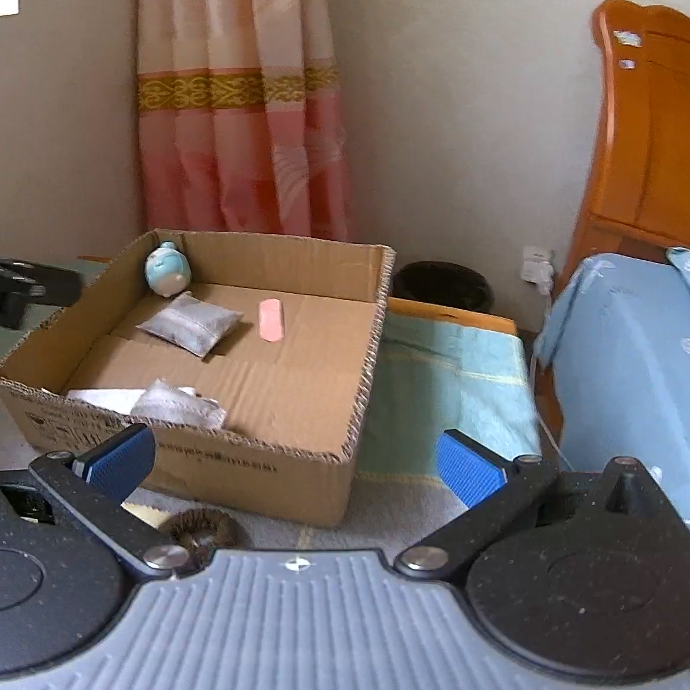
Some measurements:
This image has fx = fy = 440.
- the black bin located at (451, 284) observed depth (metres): 1.119
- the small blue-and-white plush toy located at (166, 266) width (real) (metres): 0.047
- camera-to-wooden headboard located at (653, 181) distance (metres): 0.691
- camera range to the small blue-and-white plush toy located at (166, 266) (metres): 0.417
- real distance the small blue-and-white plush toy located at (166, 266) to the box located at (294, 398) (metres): 0.193
